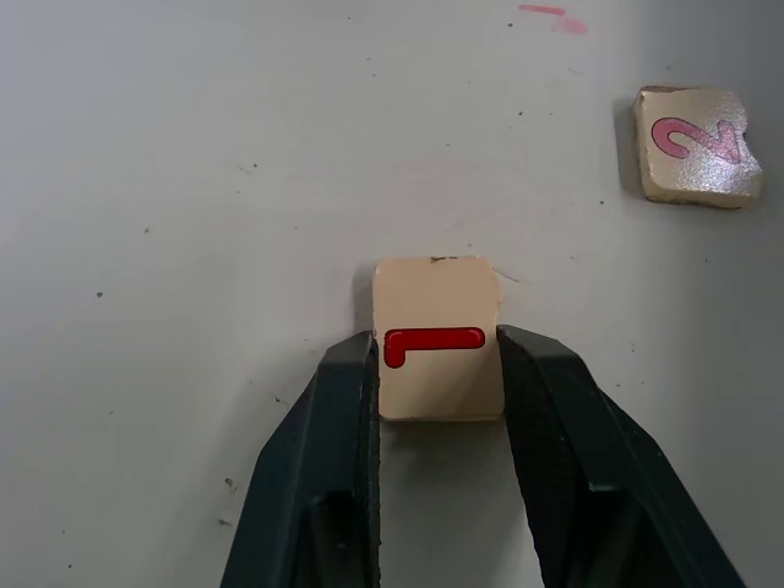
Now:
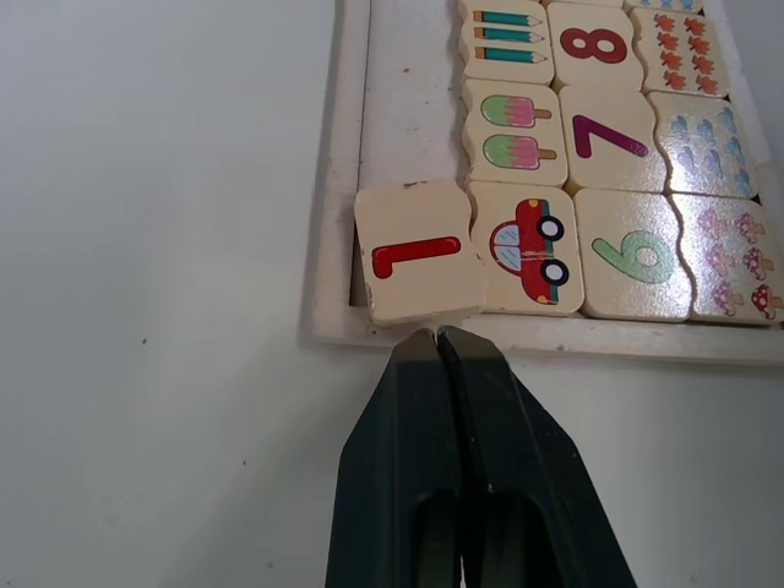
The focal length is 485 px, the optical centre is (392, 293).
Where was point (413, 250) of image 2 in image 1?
moved
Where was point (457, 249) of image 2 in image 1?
moved
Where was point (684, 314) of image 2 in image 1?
out of view
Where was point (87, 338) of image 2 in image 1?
out of view
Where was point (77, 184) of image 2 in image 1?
out of view
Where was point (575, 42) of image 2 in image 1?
out of view
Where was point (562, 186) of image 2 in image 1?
out of view
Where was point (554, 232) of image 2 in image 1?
out of view
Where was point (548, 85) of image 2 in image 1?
out of view
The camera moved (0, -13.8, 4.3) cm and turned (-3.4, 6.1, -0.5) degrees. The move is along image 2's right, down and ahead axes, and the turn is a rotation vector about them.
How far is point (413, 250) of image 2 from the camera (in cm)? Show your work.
In image 1: it moved, so can't triangulate
Estimated depth ≈ 11.4 cm
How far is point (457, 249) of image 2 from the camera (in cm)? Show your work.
In image 1: it moved, so can't triangulate
Estimated depth ≈ 11.3 cm
